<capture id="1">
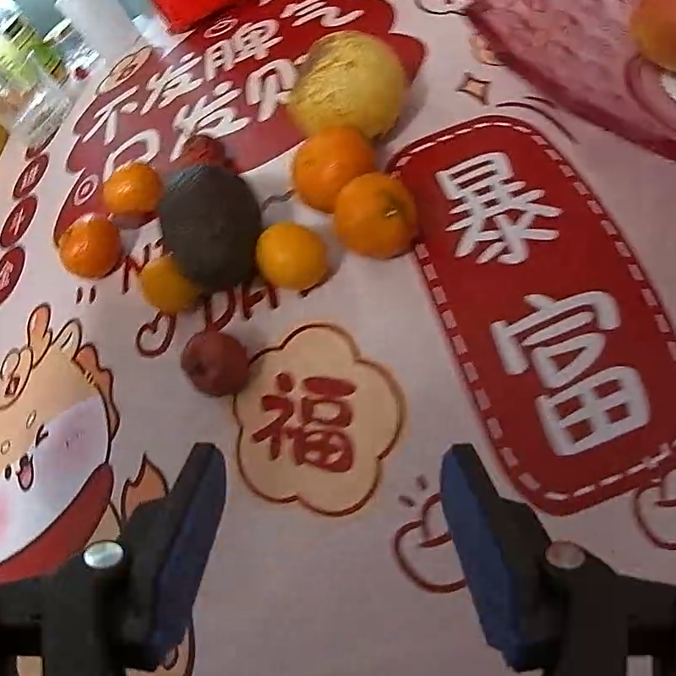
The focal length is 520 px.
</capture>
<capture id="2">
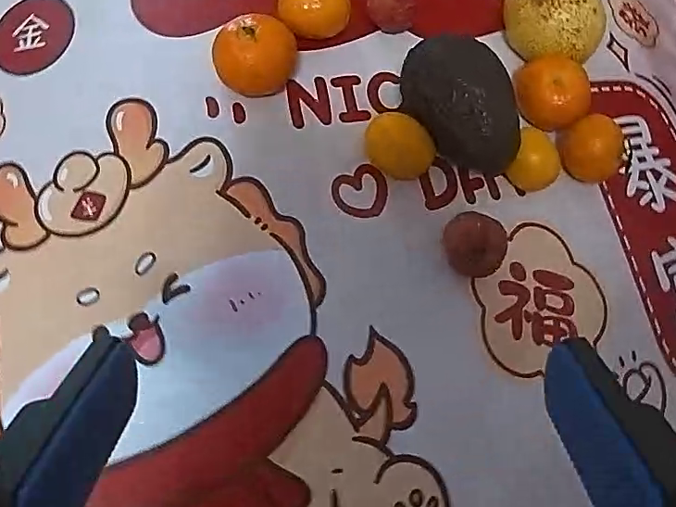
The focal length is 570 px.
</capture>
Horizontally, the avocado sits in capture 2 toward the right.
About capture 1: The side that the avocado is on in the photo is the left.
